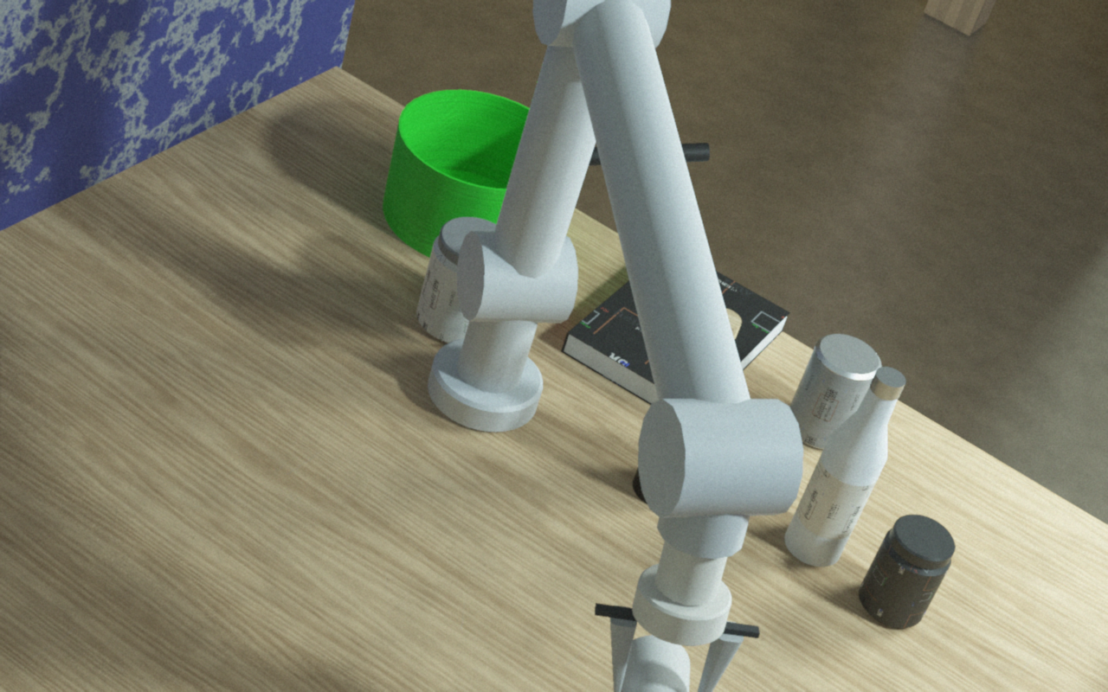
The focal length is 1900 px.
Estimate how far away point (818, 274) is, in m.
3.522
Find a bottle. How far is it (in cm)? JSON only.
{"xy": [845, 476], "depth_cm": 184.6}
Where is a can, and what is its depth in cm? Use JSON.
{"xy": [832, 386], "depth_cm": 201.2}
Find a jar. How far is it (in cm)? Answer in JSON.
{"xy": [907, 571], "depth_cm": 182.7}
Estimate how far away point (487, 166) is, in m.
2.302
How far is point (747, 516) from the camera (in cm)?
145.6
